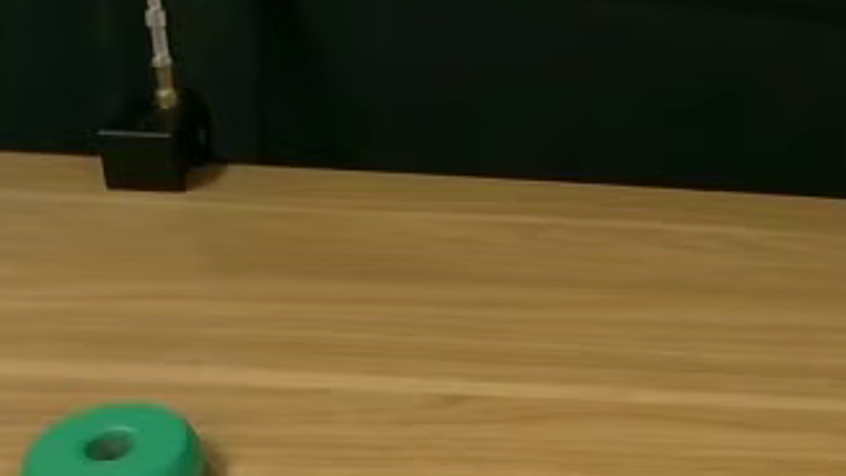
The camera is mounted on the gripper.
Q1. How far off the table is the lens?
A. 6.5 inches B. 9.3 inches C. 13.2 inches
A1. B

